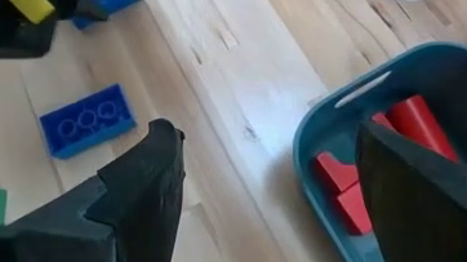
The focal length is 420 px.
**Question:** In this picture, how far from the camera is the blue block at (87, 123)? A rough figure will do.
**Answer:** 32 cm.

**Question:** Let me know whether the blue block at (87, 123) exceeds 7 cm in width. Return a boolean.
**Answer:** False

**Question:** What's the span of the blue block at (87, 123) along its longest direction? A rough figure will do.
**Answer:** 6 cm.

